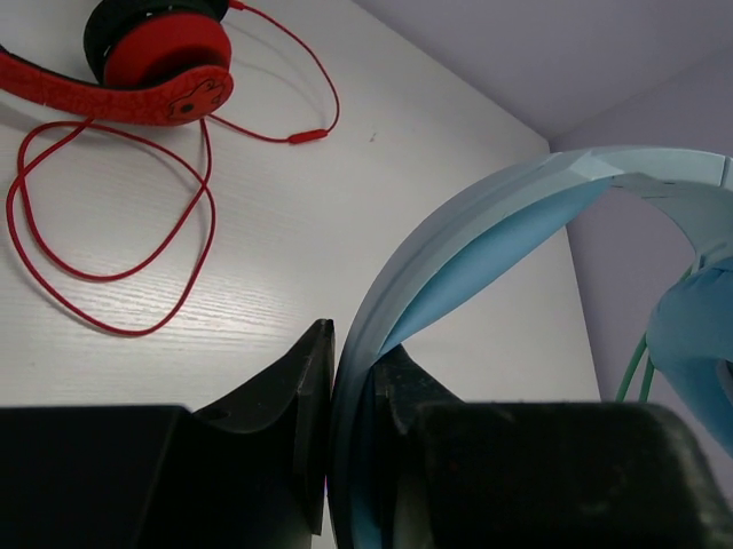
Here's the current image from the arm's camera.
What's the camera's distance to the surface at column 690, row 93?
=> Around 677 mm.
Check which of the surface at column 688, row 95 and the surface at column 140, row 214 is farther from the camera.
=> The surface at column 688, row 95.
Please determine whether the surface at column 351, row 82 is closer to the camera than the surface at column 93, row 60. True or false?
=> False.
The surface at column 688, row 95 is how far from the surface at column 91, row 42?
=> Around 786 mm.
